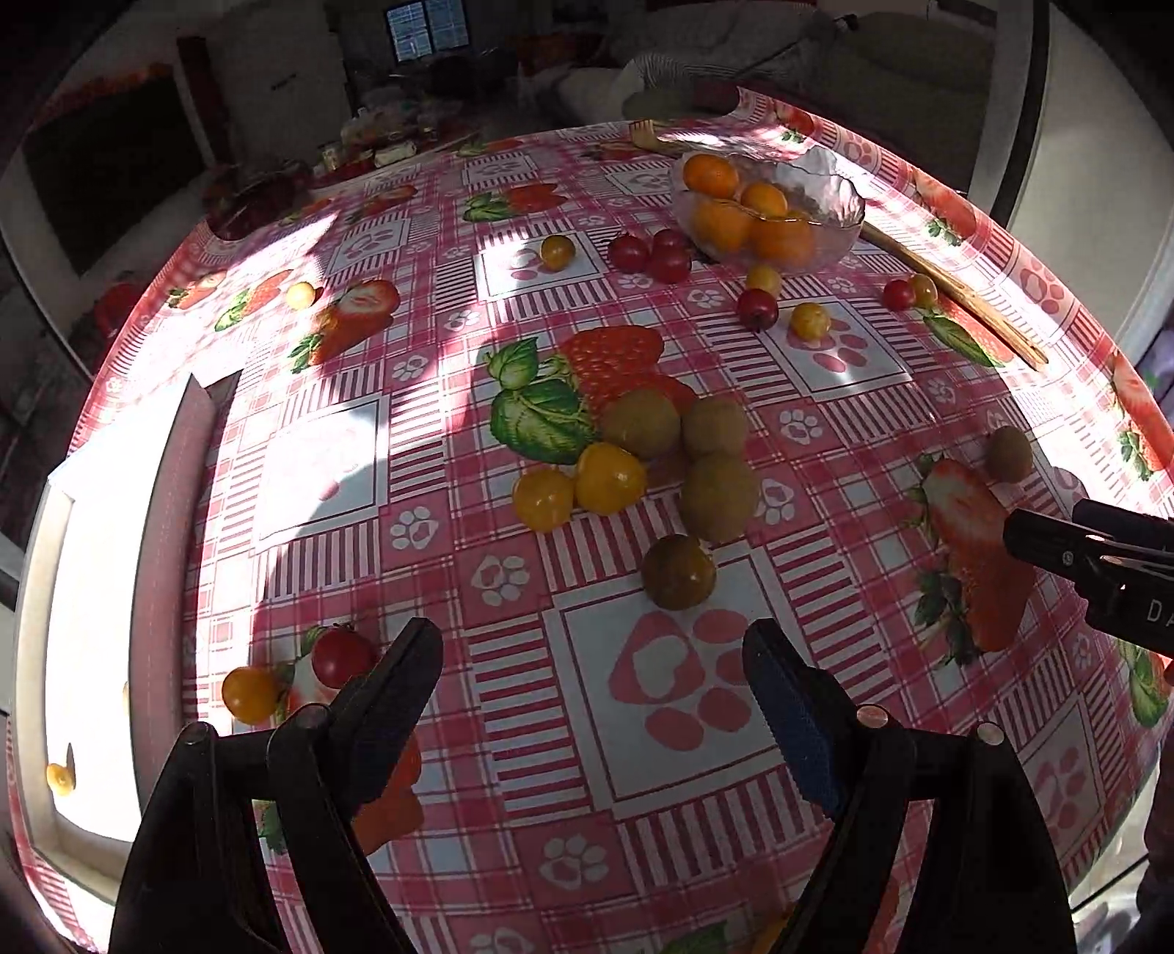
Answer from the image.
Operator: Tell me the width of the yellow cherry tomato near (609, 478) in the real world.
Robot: Width-wise, the yellow cherry tomato near (609, 478) comes in at 22 millimeters.
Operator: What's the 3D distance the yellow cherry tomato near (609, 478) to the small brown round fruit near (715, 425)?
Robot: The yellow cherry tomato near (609, 478) and the small brown round fruit near (715, 425) are 41 millimeters apart.
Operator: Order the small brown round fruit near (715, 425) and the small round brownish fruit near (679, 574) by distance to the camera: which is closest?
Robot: Of the small brown round fruit near (715, 425) and the small round brownish fruit near (679, 574), the one in front from the camera's view is the small round brownish fruit.
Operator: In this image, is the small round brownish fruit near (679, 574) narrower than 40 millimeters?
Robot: Yes
